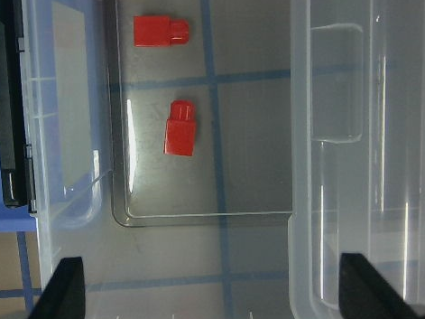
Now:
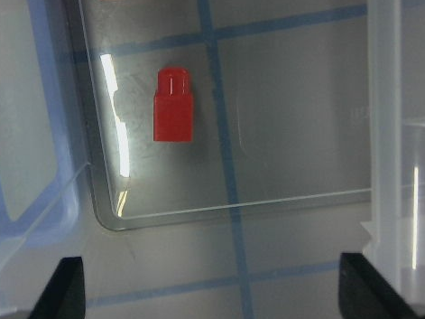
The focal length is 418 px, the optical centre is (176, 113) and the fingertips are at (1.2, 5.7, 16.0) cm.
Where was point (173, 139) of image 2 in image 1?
[179, 153]
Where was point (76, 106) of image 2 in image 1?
[107, 123]
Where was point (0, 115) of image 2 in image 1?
[65, 115]
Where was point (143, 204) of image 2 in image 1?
[150, 206]
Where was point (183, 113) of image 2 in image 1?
[188, 135]
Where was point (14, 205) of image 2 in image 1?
[67, 178]
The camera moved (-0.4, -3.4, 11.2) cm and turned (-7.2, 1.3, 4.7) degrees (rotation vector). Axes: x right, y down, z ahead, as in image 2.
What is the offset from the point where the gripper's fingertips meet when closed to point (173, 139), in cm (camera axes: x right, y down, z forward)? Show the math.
Same point in image 1: (179, 153)
Lens distortion: small
With the camera's turn undone = (179, 153) rotated by (7.2, -1.3, -4.7) degrees = (171, 100)
Shift in y = 100 - 139 = -39 px
Pixels from centre = 100 - 113 = -13 px
Depth = (focal length * move down - pixels from centre * move ahead) / shift = (418 * (-3.4) - (-13) * 11.2) / (-39) = (-1421.2 - (-145.6)) / (-39) = -1275.6 / (-39) = 32.7 cm
Right of the camera = (x - centre x) * depth / focal length = (173 - 176) * 32.7 / 418 = -0.2 cm
Down from the camera = (y - centre y) * depth / focal length = (139 - 113) * 32.7 / 418 = 2.0 cm
From the fingertips = (right, down, depth) - fingertips = (-0.2, 2.0, 32.7) - (1.2, 5.7, 16.0) = (-1.4, -3.7, 16.7) cm
Would the fingertips close on that exact spot? no
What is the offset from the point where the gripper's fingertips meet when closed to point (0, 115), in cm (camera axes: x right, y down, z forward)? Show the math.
Same point in image 1: (65, 115)
Lens distortion: small
With the camera's turn undone = (65, 115) rotated by (7.2, -1.3, -4.7) degrees = (52, 72)
Shift in x = 52 - 0 = 52 px
Pixels from centre = 52 - 176 = -124 px
Depth = (focal length * move right - pixels from centre * move ahead) / shift = (418 * (-0.4) - (-124) * 11.2) / 52 = (-167.2 - (-1388.8)) / 52 = 1221.6 / 52 = 23.5 cm
Right of the camera = (x - centre x) * depth / focal length = (0 - 176) * 23.5 / 418 = -9.9 cm
Down from the camera = (y - centre y) * depth / focal length = (115 - 113) * 23.5 / 418 = 0.1 cm
From the fingertips = (right, down, depth) - fingertips = (-9.9, 0.1, 23.5) - (1.2, 5.7, 16.0) = (-11.1, -5.6, 7.5) cm
Would the fingertips close on that exact spot? no
